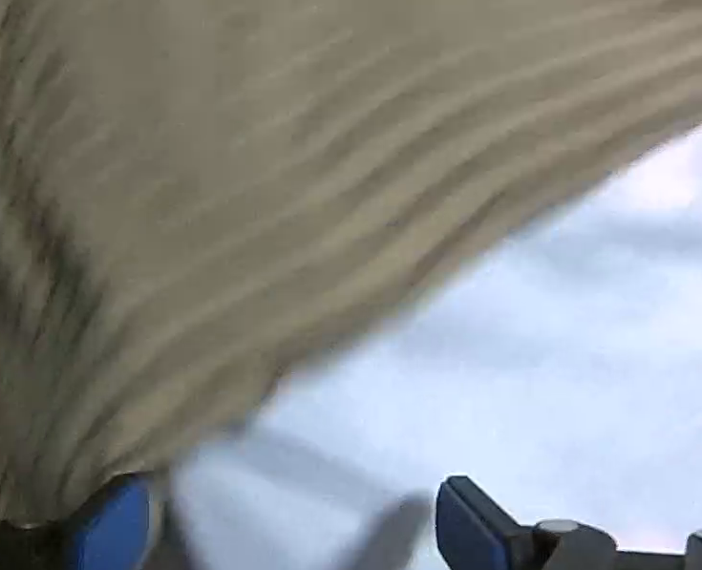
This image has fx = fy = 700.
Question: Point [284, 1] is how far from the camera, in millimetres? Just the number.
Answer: 191

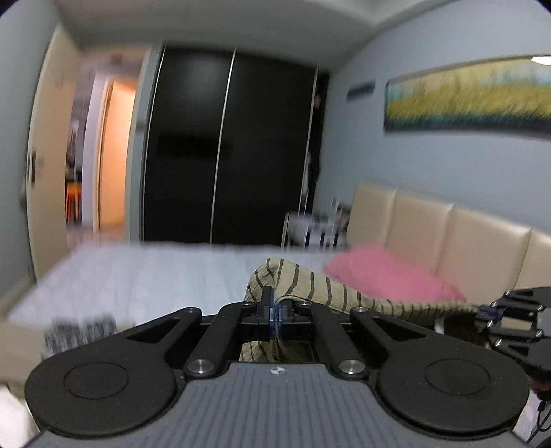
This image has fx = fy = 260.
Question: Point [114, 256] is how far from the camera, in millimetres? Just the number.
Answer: 1075

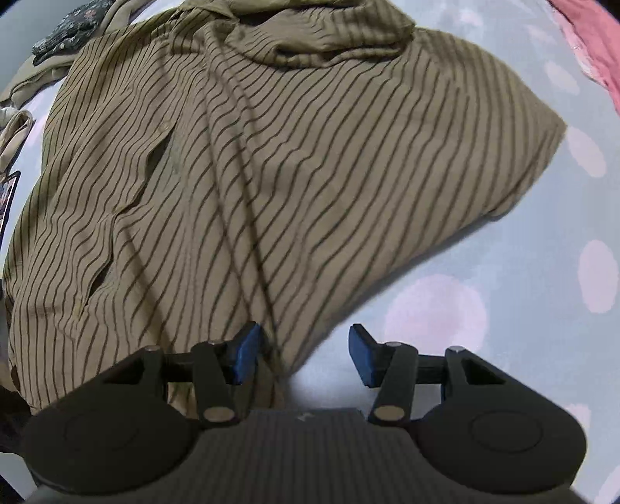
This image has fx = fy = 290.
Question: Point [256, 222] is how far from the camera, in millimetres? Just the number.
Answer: 162

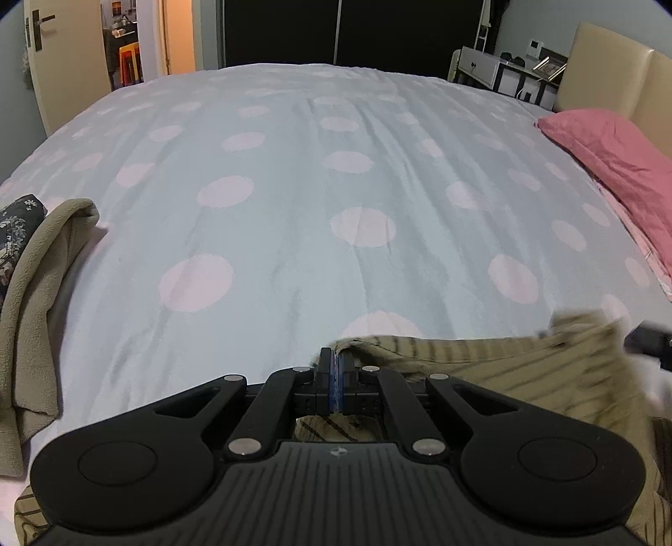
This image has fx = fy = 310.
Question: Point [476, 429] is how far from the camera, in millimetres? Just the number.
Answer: 63

